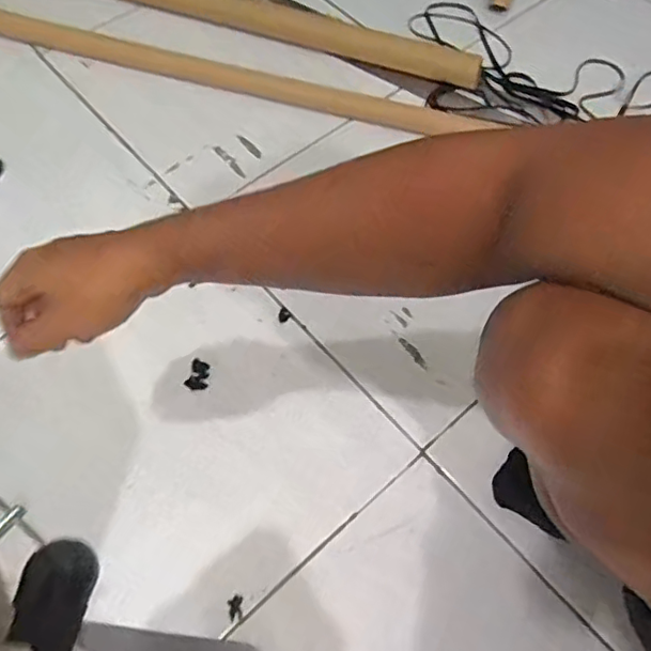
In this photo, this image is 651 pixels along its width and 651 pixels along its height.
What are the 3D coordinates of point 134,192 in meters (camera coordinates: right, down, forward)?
(-0.237, -0.169, 0.806)

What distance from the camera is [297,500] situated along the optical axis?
1.977ft

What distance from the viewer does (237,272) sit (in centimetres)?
38.4

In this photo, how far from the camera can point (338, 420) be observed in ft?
2.092

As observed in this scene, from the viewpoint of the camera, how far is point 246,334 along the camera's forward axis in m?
0.693

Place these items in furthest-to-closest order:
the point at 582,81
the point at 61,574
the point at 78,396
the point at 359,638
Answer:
the point at 582,81
the point at 78,396
the point at 359,638
the point at 61,574

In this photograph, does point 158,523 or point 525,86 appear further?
point 525,86

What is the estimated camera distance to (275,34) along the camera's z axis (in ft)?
2.917

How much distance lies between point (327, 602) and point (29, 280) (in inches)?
14.67

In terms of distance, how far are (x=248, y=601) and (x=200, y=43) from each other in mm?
777

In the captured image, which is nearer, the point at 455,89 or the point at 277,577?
the point at 277,577

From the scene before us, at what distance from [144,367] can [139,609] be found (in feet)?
0.789

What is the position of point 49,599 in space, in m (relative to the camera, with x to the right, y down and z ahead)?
(-0.147, 0.149, 0.355)

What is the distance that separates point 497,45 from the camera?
0.882 meters

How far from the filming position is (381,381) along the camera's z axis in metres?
0.658

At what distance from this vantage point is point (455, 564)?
0.574 m

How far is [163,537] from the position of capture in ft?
1.936

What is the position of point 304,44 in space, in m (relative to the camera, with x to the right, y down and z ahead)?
(-0.026, -0.407, 0.886)

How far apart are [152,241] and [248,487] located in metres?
0.305

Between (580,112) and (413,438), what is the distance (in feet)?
1.774

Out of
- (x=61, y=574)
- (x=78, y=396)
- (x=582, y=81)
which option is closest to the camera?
(x=61, y=574)

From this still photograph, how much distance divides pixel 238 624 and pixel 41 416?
30.1 cm

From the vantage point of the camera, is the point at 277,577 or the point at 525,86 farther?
the point at 525,86
